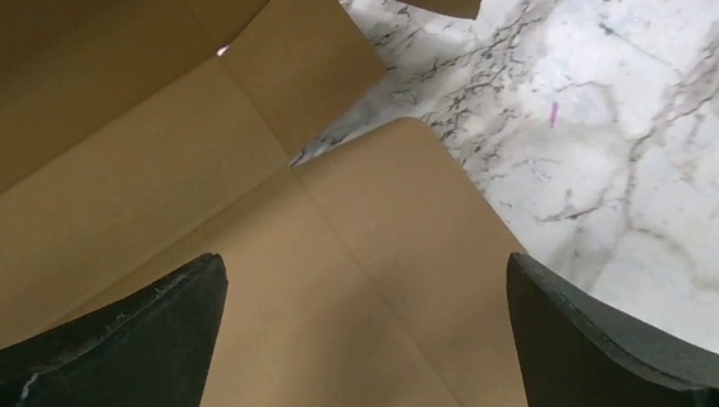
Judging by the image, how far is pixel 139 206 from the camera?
0.779 feet

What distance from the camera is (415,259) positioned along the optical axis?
22.6 cm

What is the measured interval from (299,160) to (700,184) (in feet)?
0.565

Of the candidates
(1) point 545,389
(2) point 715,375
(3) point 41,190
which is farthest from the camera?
(3) point 41,190

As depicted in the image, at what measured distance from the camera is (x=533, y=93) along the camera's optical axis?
0.788 ft

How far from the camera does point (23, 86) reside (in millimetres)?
195

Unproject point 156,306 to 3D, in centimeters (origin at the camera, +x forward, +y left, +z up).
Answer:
(10.7, 3.8, -2.0)

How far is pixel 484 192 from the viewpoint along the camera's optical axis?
0.232 metres

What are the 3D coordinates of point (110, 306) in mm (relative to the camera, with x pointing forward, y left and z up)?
(107, 47, -20)

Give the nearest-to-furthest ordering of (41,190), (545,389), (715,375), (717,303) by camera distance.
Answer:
(715,375)
(545,389)
(717,303)
(41,190)

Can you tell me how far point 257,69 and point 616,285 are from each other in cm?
17.4

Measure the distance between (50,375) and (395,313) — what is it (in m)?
0.158

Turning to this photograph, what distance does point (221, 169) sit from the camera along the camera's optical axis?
0.783ft

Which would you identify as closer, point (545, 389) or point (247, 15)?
point (545, 389)

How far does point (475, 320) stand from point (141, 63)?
167 mm

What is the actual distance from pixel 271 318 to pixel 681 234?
0.173m

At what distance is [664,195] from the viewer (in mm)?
227

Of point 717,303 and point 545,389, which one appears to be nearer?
point 545,389

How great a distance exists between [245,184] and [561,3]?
0.165m

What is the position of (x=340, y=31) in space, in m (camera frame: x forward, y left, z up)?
(0.225, 0.007, 0.070)

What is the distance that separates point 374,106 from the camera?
0.797 ft

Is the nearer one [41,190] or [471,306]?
[471,306]

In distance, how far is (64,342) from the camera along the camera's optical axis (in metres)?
0.090
